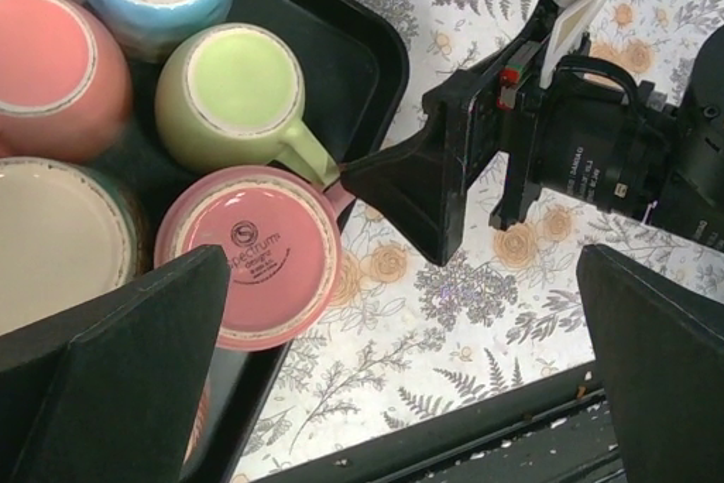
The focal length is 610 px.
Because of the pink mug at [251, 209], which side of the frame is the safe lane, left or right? Right.
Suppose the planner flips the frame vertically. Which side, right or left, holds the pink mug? Left.
